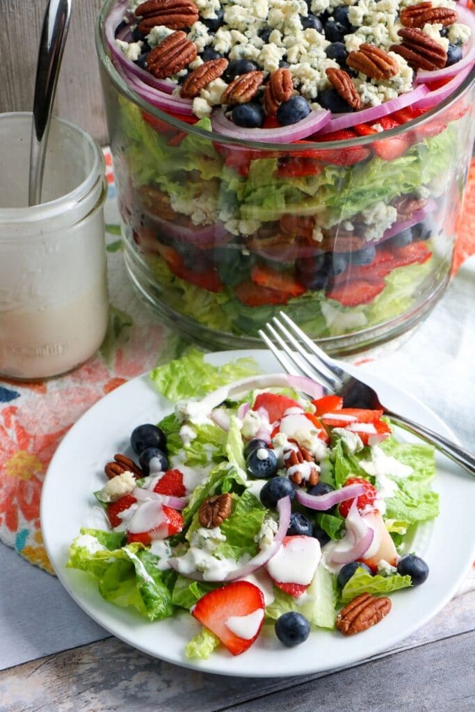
Which is farther away in this picture, the chopped lettuce at 199,376 or the red onion slice at 260,555?
Answer: the chopped lettuce
Which is farther away in this picture, the point at 222,606 or the fork tine at 307,359?
Answer: the fork tine at 307,359
In this picture, how far from the camera is the pecan half at 420,50?
Answer: around 0.848 m
Find the distance between the point at 375,307 and the camera.
Answer: around 0.925 m
I'd like the distance from the camera to the layered salad at 259,510.
Answer: around 0.776 m
Guess how far the sliced strawberry at 231,612 is from the lens.
Answer: around 0.746 m
